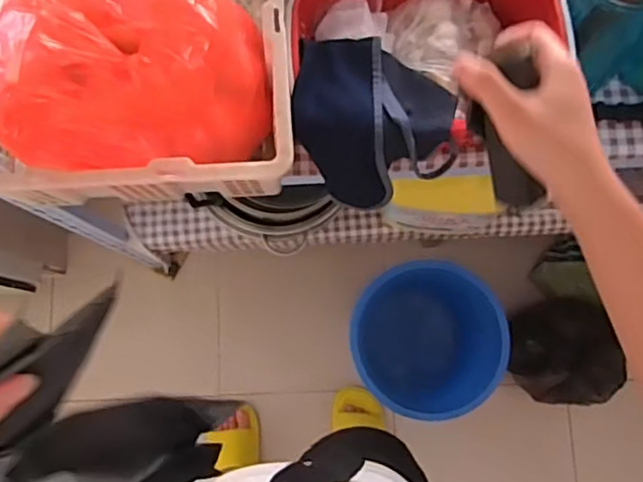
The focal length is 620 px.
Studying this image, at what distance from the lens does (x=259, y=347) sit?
4.857ft

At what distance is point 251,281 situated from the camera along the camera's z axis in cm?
148.4

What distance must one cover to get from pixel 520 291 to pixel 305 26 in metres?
0.994

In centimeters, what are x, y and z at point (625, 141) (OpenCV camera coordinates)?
(37.2, -12.2, 75.5)

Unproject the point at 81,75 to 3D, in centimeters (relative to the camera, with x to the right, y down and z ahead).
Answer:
(-23.7, -16.4, 61.0)

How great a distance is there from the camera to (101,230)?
1117 mm

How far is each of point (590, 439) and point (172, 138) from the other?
3.905 ft

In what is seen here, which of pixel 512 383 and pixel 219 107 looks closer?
pixel 219 107

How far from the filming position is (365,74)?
2.064ft

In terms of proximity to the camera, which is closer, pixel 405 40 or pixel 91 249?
pixel 405 40

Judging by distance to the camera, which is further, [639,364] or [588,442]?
[588,442]

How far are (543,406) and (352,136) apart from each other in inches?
41.56

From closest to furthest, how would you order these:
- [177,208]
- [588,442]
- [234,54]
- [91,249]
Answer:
[234,54]
[177,208]
[588,442]
[91,249]

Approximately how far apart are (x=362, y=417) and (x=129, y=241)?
64.0 centimetres

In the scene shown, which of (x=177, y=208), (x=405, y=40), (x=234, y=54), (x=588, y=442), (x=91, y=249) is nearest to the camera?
(x=234, y=54)

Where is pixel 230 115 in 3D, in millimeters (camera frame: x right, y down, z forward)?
(-91, -125, 615)

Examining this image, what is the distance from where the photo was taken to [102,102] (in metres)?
0.581

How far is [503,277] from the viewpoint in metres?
1.485

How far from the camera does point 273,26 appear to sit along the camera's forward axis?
61.4 cm

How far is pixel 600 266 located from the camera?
1.321ft

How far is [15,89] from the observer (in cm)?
56.5

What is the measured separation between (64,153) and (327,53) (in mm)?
280

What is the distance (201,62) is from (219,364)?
3.399 ft
